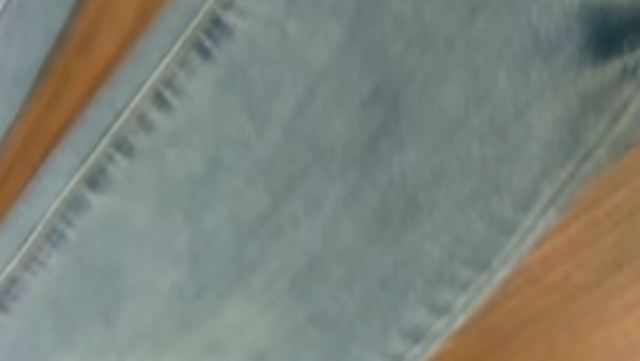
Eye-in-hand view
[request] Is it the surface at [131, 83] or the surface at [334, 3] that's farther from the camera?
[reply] surface at [131, 83]
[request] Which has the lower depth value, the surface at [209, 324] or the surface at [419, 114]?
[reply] surface at [419, 114]
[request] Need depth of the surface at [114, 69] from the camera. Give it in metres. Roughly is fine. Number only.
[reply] 0.30
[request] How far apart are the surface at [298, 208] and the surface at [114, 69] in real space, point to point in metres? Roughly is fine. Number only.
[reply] 0.08
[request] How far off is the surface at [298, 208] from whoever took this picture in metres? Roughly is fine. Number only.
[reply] 0.30
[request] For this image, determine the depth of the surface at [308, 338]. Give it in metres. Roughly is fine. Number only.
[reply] 0.32
